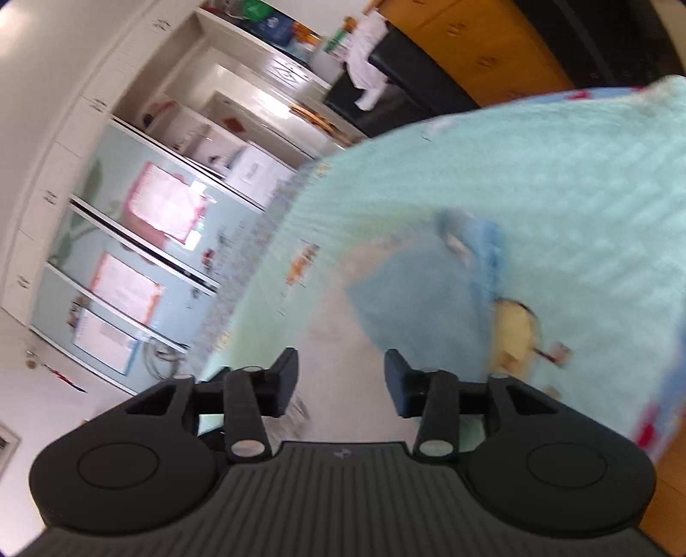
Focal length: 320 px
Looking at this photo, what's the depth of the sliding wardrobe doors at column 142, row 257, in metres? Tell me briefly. 2.22 m or so.
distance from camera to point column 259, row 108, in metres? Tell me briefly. I'd say 4.21 m.
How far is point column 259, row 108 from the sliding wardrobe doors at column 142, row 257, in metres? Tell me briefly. approx 3.14 m
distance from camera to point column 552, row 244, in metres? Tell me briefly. Approximately 0.17 m.
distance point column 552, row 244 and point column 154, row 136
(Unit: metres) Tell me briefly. ~2.82 m
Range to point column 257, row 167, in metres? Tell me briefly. It's roughly 2.33 m from the lens.
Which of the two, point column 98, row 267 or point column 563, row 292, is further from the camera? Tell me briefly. Point column 98, row 267 lies farther out.
